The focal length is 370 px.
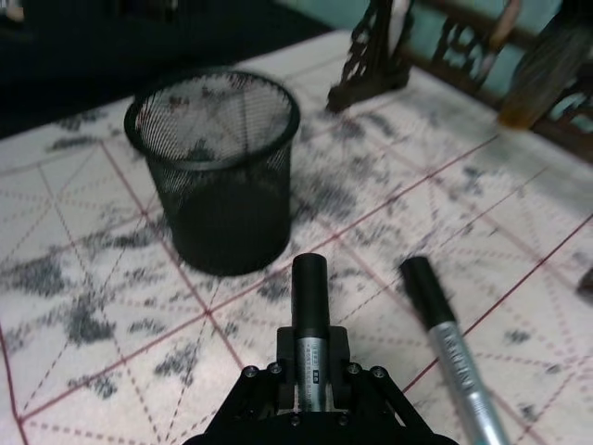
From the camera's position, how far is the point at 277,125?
216mm

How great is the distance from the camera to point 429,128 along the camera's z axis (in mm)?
342

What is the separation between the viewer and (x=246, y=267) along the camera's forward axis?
23.3 cm

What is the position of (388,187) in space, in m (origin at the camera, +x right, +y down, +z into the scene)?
(0.075, -0.028, 0.291)

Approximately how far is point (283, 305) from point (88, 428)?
4.61 inches

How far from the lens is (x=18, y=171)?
292 mm

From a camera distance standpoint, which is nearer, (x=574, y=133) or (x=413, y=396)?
(x=413, y=396)

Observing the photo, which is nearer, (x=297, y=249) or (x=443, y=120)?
(x=297, y=249)

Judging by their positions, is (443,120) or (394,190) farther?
(443,120)

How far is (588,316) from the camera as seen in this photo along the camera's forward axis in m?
0.223

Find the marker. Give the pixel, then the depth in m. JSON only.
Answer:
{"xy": [309, 296], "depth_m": 0.167}

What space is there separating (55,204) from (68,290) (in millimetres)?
82

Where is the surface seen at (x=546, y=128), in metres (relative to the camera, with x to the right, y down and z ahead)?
(0.173, -0.065, 0.249)

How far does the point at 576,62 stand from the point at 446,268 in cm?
14.0

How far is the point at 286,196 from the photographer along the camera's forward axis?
0.226 m

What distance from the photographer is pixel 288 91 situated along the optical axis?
0.201m

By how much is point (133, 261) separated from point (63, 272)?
44mm

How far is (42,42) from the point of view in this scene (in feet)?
1.429

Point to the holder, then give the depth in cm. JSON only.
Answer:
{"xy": [217, 166], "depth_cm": 16.2}
